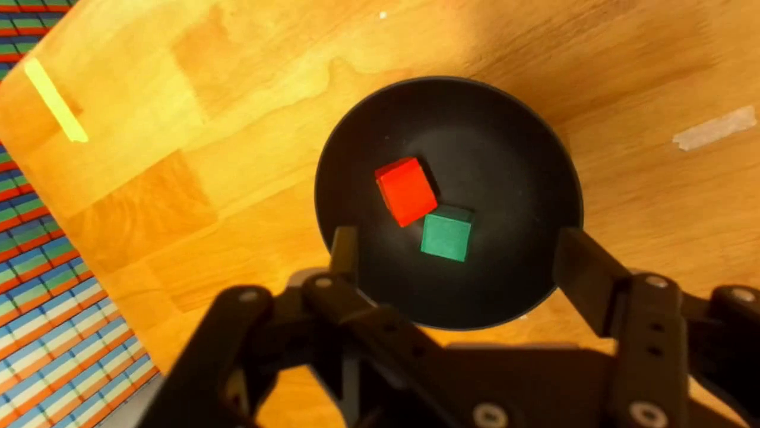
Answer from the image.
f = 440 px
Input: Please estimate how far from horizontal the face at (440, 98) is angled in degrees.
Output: 65 deg
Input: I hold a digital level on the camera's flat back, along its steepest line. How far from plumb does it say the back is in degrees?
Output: 60 deg
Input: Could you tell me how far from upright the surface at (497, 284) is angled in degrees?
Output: 24 deg
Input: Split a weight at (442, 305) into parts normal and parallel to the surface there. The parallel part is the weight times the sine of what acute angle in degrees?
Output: 74 deg
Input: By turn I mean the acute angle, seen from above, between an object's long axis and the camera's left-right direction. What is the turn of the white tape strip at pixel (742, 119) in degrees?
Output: 30 deg
